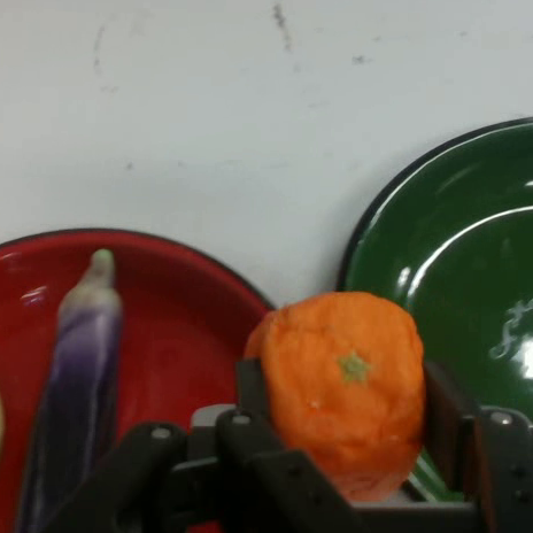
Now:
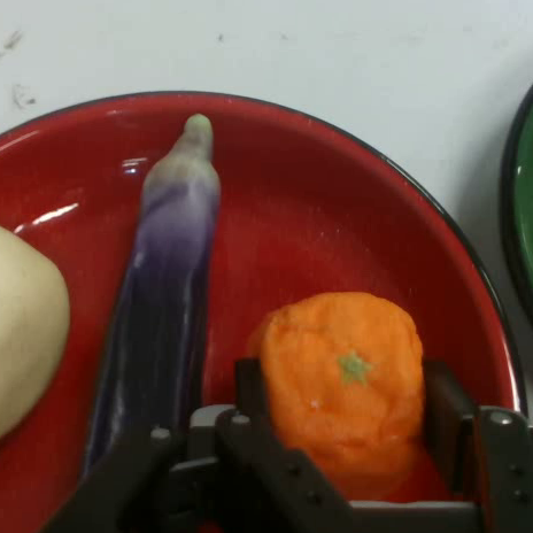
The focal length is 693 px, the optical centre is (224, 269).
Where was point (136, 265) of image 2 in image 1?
[53, 379]
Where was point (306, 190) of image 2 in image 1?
[192, 303]
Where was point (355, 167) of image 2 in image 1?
[225, 289]
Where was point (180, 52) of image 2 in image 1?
[96, 179]
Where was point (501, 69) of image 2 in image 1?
[353, 188]
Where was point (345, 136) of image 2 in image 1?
[217, 264]
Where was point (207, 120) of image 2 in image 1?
[109, 252]
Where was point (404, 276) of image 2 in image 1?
hidden
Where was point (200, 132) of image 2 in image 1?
[103, 264]
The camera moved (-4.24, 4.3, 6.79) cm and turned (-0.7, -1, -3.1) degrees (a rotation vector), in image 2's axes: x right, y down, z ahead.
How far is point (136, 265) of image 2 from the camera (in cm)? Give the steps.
In image 1: (53, 379)
Lens distortion: small
With the camera's turn undone = (53, 379) rotated by (0.7, 1, 3.1) degrees = (61, 361)
Shift in y = 361 - 265 = 96 px
Pixels from centre = 361 - 269 = 92 px
Depth = (focal length · move down - pixels from centre · move ahead) / shift = (693 · 4.3 - 92 · 6.79) / 96 = (2979.9 - 624.68) / 96 = 2355.22 / 96 = 24.5 cm
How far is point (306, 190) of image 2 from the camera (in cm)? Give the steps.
In image 1: (192, 303)
Lens distortion: small
With the camera's turn undone = (192, 303) rotated by (0.7, 1, 3.1) degrees = (203, 293)
Shift in x = 203 - 306 = -103 px
Pixels from centre = 203 - 224 = -21 px
Depth = (focal length · move right - pixels from centre · move ahead) / shift = (693 · (-4.24) - (-21) · 6.79) / (-103) = (-2938.32 - (-142.59)) / (-103) = -2795.73 / (-103) = 27.1 cm
